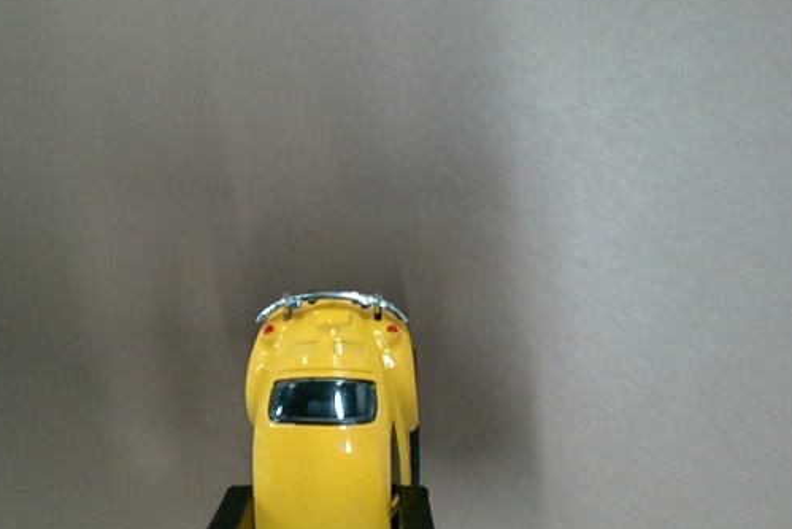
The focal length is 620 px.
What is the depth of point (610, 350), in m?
0.170
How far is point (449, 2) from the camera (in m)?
0.162
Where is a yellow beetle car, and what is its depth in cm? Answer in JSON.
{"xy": [332, 409], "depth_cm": 14.6}
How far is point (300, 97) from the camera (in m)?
0.172
